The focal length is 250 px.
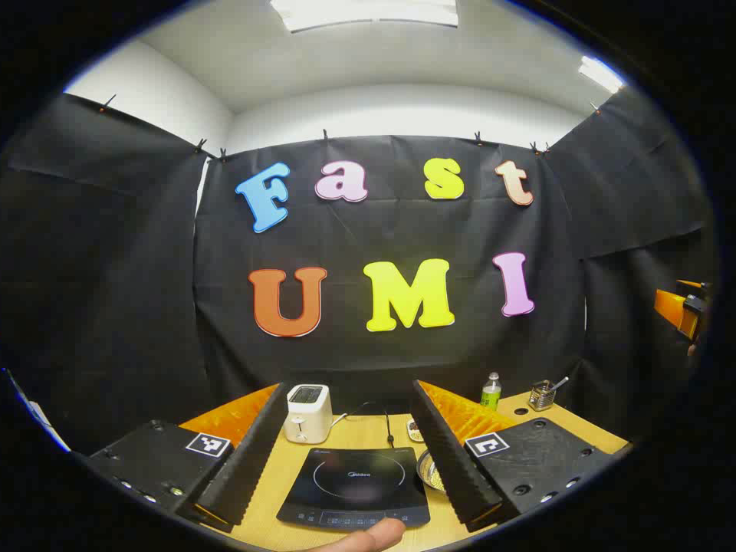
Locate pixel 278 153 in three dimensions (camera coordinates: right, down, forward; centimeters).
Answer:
(-43.1, -69.1, 101.3)

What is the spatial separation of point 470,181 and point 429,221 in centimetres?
34.4

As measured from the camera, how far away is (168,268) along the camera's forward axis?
721 millimetres

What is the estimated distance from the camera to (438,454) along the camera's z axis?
3.14 inches

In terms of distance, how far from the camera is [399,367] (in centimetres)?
87.0

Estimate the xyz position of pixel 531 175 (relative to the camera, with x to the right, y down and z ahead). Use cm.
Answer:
(88.0, -60.9, 98.3)

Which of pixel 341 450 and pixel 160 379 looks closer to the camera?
pixel 341 450

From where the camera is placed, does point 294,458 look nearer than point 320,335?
Yes

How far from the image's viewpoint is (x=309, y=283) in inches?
35.89

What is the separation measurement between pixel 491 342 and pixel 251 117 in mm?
2776

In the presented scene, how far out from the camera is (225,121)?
1657 millimetres

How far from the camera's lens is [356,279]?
931 millimetres

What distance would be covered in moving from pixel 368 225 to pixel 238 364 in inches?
32.79

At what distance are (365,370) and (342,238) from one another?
1.943 feet

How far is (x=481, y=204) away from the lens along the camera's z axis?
3.240ft

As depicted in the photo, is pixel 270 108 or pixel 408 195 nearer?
pixel 408 195

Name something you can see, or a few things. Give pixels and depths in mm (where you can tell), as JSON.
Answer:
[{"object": "small metal holder", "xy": [542, 395], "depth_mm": 557}, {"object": "green-labelled bottle", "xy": [491, 390], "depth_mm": 587}, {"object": "black induction cooktop", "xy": [358, 482]}, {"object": "wooden table", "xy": [358, 435], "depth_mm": 614}, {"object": "power cable", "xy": [389, 435]}, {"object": "white toaster", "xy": [308, 414], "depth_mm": 532}]

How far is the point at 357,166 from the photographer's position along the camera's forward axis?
1002 mm
